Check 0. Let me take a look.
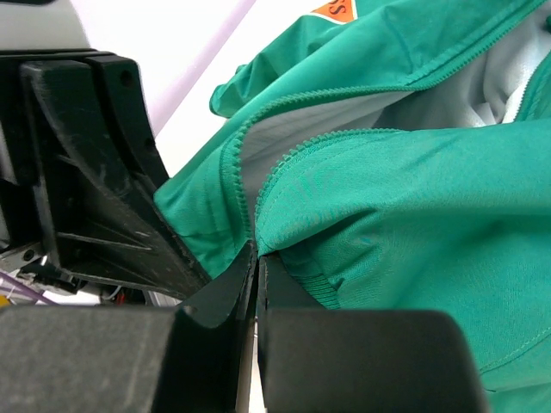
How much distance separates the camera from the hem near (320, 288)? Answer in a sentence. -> Its depth is about 137 mm.
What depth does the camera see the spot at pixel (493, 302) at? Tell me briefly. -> Depth: 134 mm.
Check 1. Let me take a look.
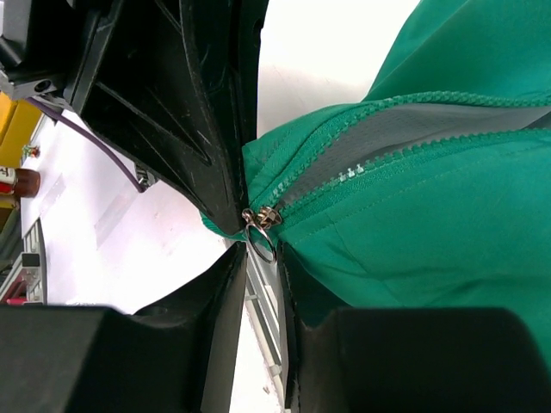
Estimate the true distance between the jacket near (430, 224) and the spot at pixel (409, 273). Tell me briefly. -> Around 23 mm, point to point.
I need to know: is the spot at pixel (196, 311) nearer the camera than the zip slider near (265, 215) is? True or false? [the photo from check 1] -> true
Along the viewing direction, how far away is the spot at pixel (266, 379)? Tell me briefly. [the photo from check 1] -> Estimated at 277 mm.
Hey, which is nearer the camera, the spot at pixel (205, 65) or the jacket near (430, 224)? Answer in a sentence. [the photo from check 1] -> The spot at pixel (205, 65) is closer.
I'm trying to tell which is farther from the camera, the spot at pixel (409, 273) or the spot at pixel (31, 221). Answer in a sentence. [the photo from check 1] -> I'd go with the spot at pixel (31, 221).
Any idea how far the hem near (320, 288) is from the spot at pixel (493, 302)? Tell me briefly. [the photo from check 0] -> Approximately 70 mm.
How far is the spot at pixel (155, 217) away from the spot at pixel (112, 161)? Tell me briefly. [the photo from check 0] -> Just about 31 mm.
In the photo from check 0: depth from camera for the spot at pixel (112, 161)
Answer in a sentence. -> I'd say 151 mm.
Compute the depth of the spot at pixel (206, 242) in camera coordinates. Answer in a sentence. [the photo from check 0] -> I'd estimate 166 mm.
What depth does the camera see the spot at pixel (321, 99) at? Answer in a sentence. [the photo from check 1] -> It's about 277 mm away.
